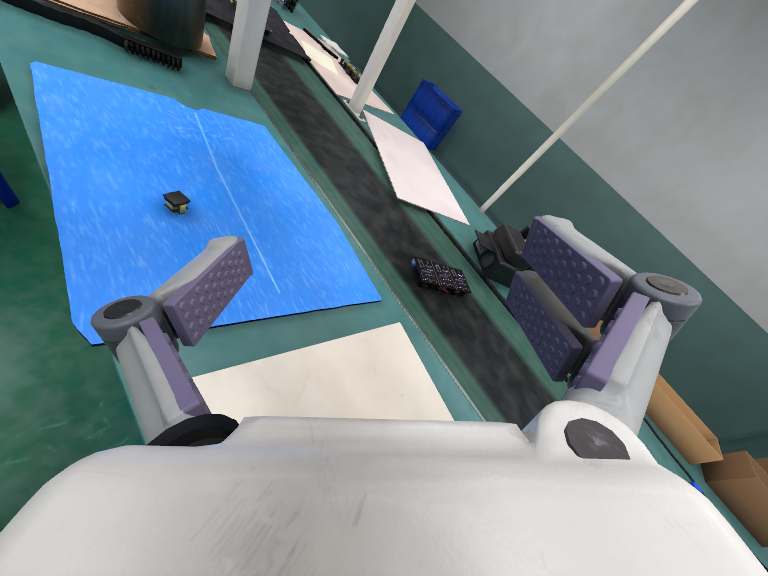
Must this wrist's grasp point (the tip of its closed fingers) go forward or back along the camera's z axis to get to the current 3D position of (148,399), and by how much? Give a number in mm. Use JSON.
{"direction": "back", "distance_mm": 67}

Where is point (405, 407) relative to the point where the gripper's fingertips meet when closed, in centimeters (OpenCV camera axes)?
(2.9, 17.4, 25.9)

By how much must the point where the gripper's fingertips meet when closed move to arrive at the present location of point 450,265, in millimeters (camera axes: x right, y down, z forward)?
(165, -43, 586)

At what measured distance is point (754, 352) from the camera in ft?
8.17

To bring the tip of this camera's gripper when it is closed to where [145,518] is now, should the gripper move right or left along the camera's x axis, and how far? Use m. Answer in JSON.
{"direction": "left", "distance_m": 0.025}

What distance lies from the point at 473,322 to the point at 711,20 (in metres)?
3.59

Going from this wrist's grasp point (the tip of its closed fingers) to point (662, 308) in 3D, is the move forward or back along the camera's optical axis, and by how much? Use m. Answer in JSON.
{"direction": "back", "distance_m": 0.059}

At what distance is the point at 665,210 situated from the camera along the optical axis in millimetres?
2646

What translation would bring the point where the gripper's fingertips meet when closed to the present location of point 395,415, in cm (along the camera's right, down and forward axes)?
(1.5, 17.8, 24.3)

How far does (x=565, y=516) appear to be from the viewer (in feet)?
0.10

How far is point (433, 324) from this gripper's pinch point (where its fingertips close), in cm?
43.5

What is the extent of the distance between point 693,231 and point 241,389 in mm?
3731

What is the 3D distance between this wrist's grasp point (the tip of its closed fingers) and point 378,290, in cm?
37.1

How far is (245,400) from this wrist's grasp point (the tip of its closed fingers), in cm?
24.9

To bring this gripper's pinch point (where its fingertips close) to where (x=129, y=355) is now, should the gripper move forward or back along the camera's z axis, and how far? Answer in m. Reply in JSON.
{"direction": "back", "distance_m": 0.057}

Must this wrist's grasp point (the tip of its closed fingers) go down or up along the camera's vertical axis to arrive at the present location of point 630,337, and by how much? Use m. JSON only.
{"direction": "down", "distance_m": 0.023}

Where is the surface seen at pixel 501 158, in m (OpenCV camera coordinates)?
(1.401, -1.545, 3.436)

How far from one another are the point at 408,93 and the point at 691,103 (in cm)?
298.6

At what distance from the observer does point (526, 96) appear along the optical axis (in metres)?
3.14

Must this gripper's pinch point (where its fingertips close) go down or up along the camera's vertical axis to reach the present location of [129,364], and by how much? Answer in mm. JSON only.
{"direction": "down", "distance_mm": 32}
